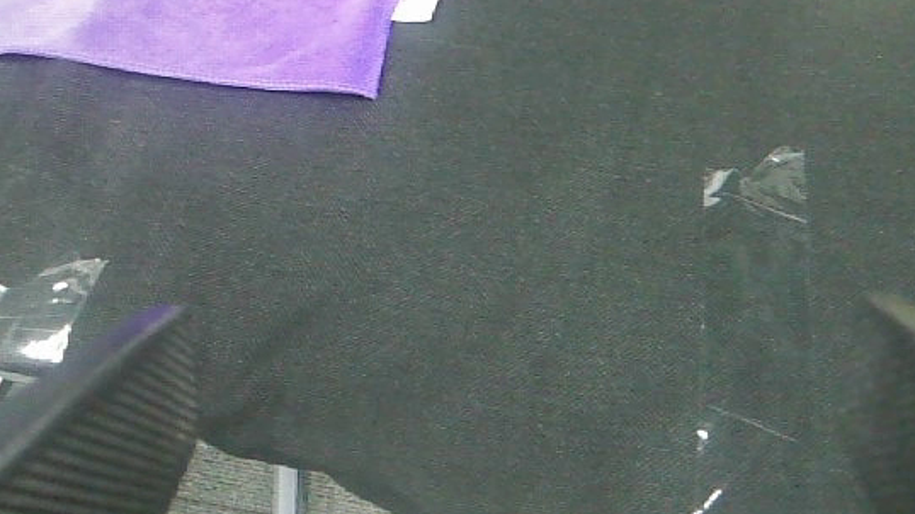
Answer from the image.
Input: How far away along the pointing direction is the tag at pixel (417,2) from the gripper fingertips (centimetres)? Digits only.
Output: 34.2
Input: Gripper pointing at the tag at pixel (417,2) with under 3 cm of offset from its axis? (yes/no)
Output: No
